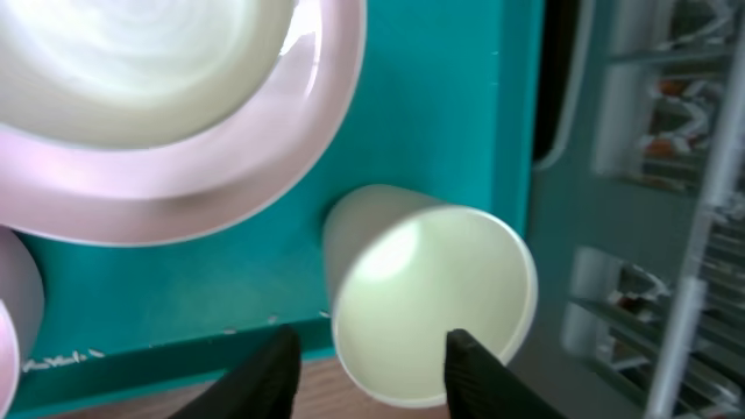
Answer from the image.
Projected onto the approach axis, the distance from the fingertips to the pink plate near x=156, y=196 comes to 0.083 m.
The axial distance from the jaws to the white cup near x=431, y=268 is 0.087 m.
The lateral correction needed for the pink plate is to the left.
The left-right offset of the white cup near x=431, y=268 with respect to the end effector is 0.030 m right.
